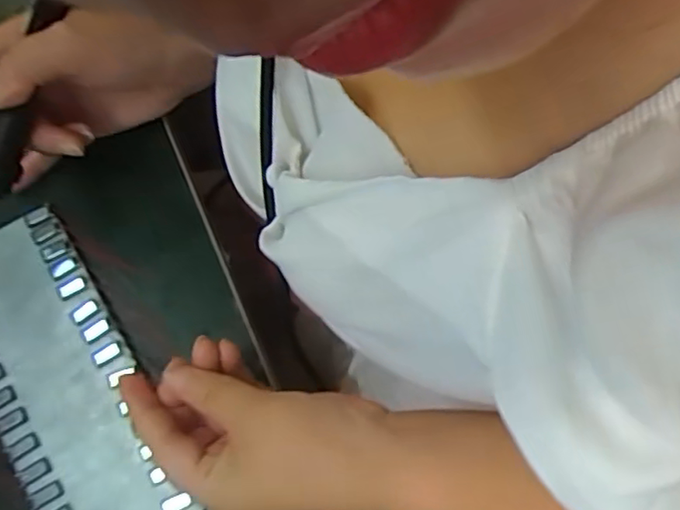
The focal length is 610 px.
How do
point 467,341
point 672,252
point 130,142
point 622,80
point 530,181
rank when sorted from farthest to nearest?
point 130,142 → point 467,341 → point 530,181 → point 622,80 → point 672,252

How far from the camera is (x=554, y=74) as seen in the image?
0.160 meters

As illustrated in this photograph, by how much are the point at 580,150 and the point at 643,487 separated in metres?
0.091

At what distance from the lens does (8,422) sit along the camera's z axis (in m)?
0.335

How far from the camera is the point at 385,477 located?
241 mm

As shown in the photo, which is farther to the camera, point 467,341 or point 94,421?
point 94,421

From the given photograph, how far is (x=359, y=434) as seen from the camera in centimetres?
25.1

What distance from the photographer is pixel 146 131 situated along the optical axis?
0.372 metres

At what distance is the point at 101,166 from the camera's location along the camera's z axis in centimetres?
36.0

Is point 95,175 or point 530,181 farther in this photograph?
point 95,175

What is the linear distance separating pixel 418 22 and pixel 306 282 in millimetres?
188

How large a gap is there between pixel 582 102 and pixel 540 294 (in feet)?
0.179

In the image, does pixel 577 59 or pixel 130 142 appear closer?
pixel 577 59

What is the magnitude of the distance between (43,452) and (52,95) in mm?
187

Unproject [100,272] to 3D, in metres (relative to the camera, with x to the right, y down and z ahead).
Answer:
(-0.132, 0.010, 0.345)

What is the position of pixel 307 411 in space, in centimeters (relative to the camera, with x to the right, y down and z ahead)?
(-1.4, 6.6, 25.4)

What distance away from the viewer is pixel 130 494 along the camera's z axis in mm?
314

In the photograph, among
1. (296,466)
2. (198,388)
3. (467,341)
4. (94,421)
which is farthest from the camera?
(94,421)

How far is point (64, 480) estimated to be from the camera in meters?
0.320

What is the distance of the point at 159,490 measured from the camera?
1.038 feet

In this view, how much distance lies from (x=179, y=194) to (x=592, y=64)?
0.268 metres

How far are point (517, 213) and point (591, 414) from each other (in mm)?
61

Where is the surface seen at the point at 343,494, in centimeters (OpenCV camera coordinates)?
(0.2, 9.5, 23.6)
